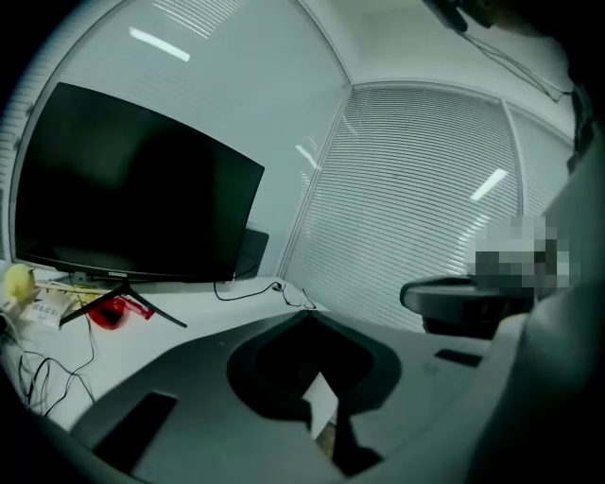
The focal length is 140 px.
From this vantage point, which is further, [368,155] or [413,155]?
[368,155]

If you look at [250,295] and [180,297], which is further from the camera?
[250,295]

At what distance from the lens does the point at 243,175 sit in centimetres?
36.1

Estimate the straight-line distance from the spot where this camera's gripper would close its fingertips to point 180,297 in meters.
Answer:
0.496

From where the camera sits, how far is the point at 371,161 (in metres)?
0.717

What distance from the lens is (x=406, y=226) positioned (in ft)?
1.937

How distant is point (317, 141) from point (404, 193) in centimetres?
61.0

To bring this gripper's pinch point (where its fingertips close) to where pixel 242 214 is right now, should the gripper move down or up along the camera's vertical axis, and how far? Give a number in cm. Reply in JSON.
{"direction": "up", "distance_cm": 13.4}

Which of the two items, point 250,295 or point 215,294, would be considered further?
point 250,295

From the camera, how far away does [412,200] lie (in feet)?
1.921

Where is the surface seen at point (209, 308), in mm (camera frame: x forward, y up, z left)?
(383, -215, 306)

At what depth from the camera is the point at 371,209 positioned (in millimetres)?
694

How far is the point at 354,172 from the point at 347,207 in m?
0.222

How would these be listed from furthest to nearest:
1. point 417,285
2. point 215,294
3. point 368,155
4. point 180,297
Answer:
point 368,155, point 215,294, point 180,297, point 417,285

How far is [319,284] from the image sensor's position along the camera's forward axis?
2.565ft

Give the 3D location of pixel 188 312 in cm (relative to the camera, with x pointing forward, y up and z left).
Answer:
(32.3, -20.7, 33.9)

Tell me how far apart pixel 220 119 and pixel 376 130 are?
33.94 inches

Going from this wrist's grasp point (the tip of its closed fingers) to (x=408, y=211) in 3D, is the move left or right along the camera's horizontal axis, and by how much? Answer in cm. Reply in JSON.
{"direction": "right", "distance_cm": 49.0}

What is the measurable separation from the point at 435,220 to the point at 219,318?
93.2cm

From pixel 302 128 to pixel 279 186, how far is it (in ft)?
1.237

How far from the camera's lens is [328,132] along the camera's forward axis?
2.815 ft

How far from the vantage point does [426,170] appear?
55.0 centimetres

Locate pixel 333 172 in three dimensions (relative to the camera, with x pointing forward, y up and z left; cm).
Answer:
(84.1, 43.7, -17.8)

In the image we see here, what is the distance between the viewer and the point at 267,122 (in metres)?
0.519

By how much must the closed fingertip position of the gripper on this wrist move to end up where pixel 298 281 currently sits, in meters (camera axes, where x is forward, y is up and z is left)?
(0.751, -0.191, 0.050)

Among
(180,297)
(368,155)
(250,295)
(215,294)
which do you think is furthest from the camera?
(368,155)

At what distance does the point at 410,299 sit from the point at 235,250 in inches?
16.87
